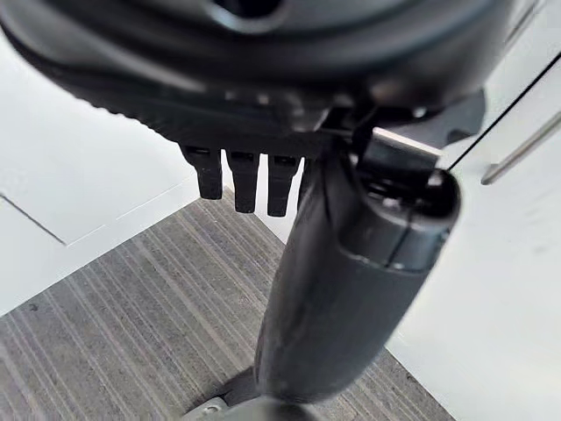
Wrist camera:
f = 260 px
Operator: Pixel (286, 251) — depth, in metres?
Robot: 0.072 m
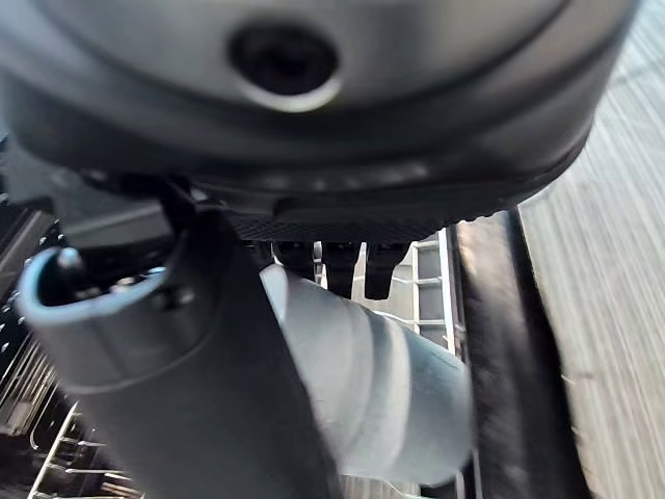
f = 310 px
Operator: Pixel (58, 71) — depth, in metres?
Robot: 0.044 m
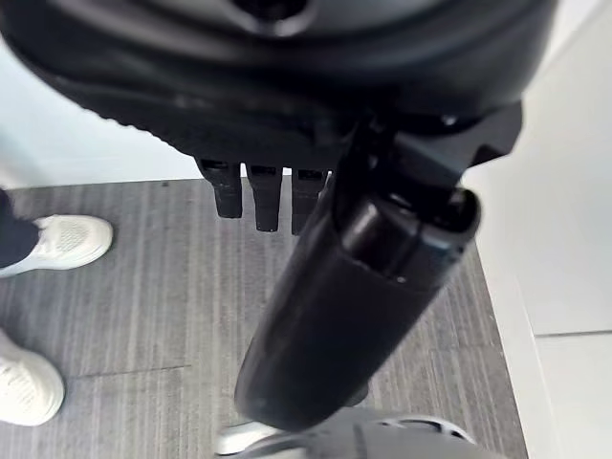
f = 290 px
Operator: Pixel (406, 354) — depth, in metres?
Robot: 0.572 m
